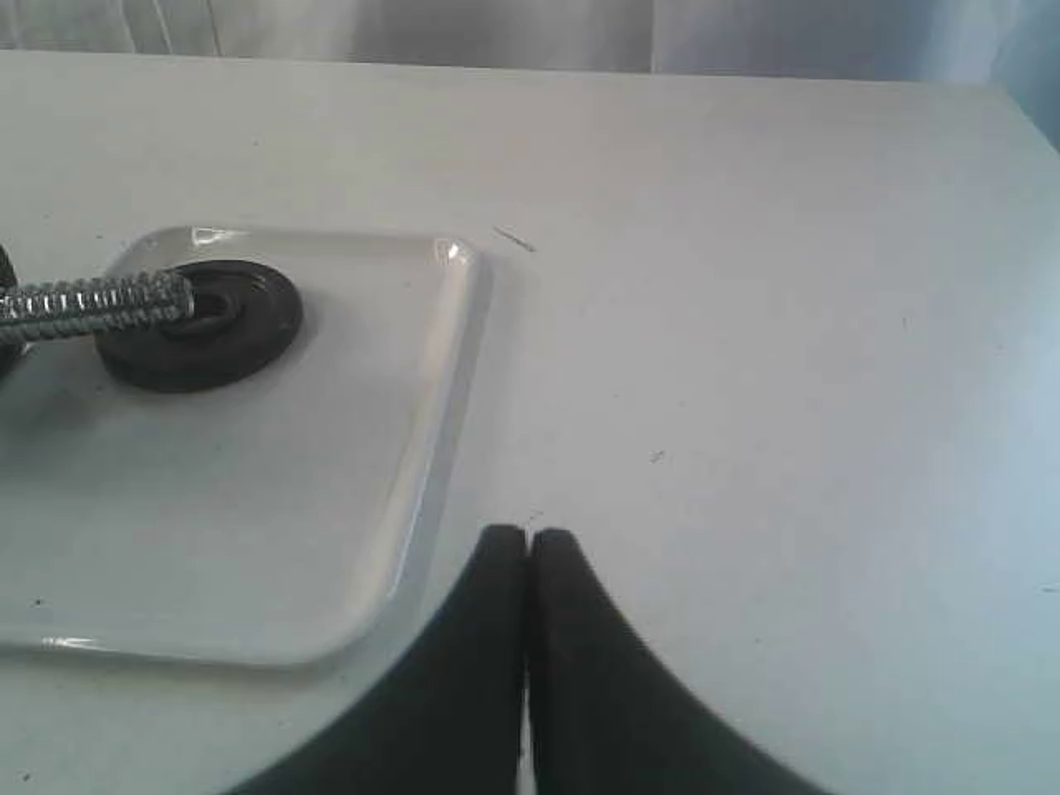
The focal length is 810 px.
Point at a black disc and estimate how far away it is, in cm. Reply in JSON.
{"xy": [244, 323], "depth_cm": 37.1}
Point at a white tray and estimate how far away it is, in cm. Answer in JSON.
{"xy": [234, 522], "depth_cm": 29.8}
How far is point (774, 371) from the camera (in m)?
0.35
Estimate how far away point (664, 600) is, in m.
0.27
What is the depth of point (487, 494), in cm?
30.4
